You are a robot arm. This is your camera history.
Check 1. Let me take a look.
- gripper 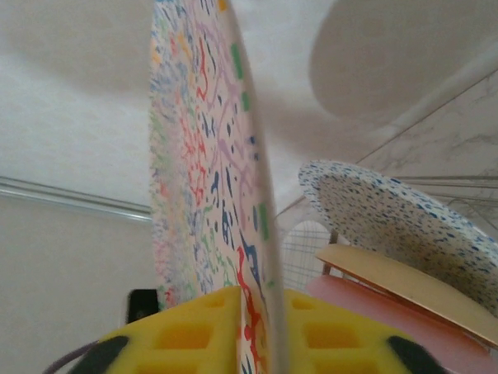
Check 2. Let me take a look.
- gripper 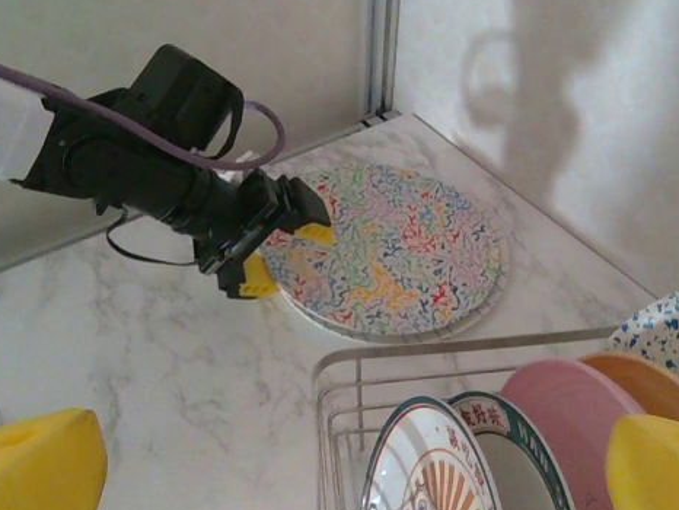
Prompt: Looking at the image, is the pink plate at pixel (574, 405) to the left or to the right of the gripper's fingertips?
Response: Right.

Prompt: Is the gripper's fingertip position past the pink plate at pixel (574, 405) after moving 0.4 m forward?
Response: Yes.

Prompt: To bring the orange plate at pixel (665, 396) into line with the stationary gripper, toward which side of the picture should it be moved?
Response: Left.

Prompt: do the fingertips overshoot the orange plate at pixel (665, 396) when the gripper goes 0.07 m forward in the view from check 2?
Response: No.

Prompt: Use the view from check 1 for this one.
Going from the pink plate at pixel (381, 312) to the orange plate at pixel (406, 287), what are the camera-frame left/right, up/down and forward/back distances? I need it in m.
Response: Right: 0.018 m, up: 0.024 m and back: 0.008 m.

